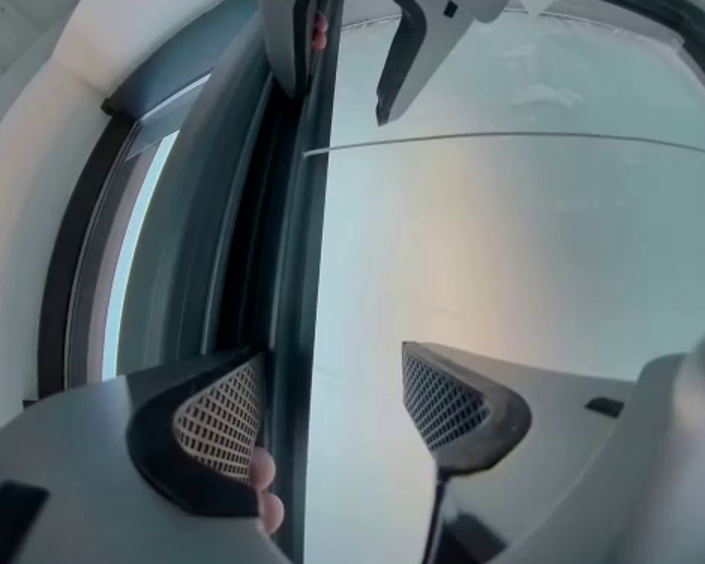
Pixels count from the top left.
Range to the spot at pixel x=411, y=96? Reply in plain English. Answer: About 0.116 m from the camera.
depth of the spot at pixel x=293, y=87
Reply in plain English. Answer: Roughly 0.101 m.
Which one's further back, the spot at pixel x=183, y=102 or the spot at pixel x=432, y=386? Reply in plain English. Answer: It's the spot at pixel x=183, y=102.
